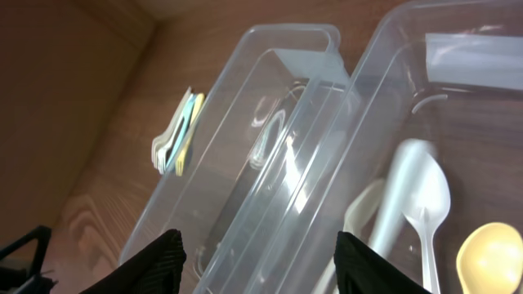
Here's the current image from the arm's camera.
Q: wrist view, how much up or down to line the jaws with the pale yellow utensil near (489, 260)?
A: Down: 7.4 centimetres
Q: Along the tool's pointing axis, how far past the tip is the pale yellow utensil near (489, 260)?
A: Approximately 5.9 centimetres
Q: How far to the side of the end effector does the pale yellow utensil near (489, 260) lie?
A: Right: 15.6 centimetres
